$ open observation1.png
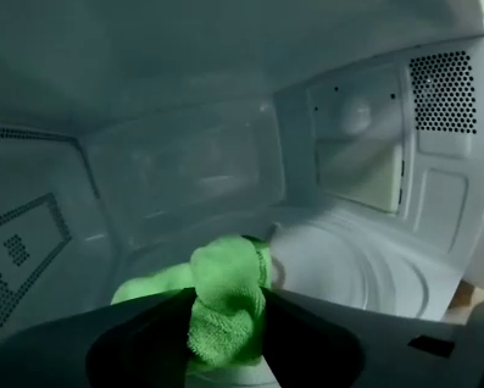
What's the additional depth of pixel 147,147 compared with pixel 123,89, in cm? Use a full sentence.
The distance from the camera to pixel 147,147 exceeds that to pixel 123,89 by 9.2 cm.
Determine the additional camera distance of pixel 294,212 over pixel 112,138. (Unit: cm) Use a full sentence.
The distance from the camera to pixel 294,212 exceeds that to pixel 112,138 by 6.5 cm.
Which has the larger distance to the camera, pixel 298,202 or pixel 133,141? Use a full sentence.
Of pixel 298,202 and pixel 133,141, the camera is farther from pixel 298,202.
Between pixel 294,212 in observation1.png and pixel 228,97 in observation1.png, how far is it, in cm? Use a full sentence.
From pixel 228,97 in observation1.png to pixel 294,212 in observation1.png it is 17.9 cm.
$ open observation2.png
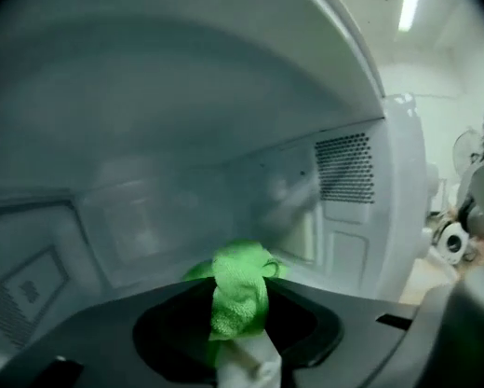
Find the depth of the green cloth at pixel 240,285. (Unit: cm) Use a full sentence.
The camera is separated from the green cloth at pixel 240,285 by 8.1 cm.
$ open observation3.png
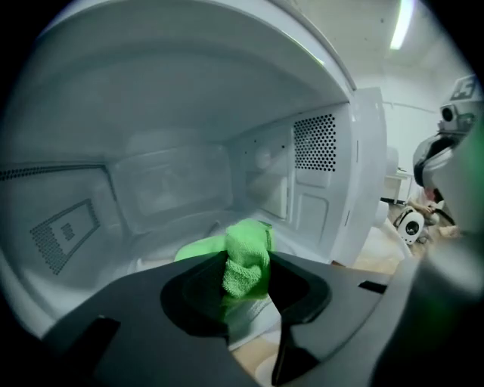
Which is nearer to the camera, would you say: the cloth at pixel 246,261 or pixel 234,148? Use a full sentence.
Looking at the cloth at pixel 246,261 and pixel 234,148, what sits nearer the lens is the cloth at pixel 246,261.
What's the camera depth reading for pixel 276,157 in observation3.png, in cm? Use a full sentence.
Pixel 276,157 in observation3.png appears at a camera distance of 15.3 cm.
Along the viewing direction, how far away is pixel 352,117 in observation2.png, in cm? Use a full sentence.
As far as I can tell, pixel 352,117 in observation2.png is 7.9 cm from the camera.
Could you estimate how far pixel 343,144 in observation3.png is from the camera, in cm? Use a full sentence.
Relative to the camera, pixel 343,144 in observation3.png sits at a depth of 7.7 cm.
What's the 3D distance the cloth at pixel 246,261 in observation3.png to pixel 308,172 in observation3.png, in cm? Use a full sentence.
The distance of the cloth at pixel 246,261 in observation3.png from pixel 308,172 in observation3.png is about 11.1 cm.
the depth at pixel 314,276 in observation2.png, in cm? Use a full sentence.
Pixel 314,276 in observation2.png has a depth from the camera of 14.8 cm.
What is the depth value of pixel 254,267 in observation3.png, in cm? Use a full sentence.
Pixel 254,267 in observation3.png has a depth from the camera of 8.1 cm.
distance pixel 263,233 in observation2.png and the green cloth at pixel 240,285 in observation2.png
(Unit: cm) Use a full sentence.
The green cloth at pixel 240,285 in observation2.png lies at a distance from pixel 263,233 in observation2.png of about 14.2 cm.
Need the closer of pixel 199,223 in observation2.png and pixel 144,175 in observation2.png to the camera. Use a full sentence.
Of pixel 199,223 in observation2.png and pixel 144,175 in observation2.png, nearest the camera position is pixel 144,175 in observation2.png.
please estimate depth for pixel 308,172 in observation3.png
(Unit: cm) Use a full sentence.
The range from the camera to pixel 308,172 in observation3.png is 11.7 cm.
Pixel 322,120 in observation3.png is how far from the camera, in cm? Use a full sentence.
The camera sees pixel 322,120 in observation3.png at a depth of 8.6 cm.
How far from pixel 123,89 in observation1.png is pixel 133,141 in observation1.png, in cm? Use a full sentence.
The actual distance between pixel 133,141 in observation1.png and pixel 123,89 in observation1.png is close to 9.3 cm.
